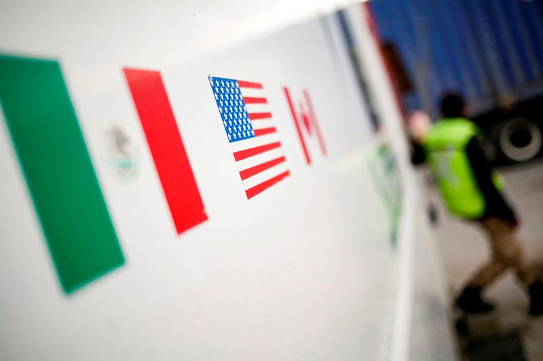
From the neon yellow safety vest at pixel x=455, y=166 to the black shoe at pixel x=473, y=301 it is 3.2 ft.
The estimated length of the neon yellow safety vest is 2.2 ft.
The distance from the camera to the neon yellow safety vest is 14.2 ft.
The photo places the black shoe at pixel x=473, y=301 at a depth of 14.9 ft.
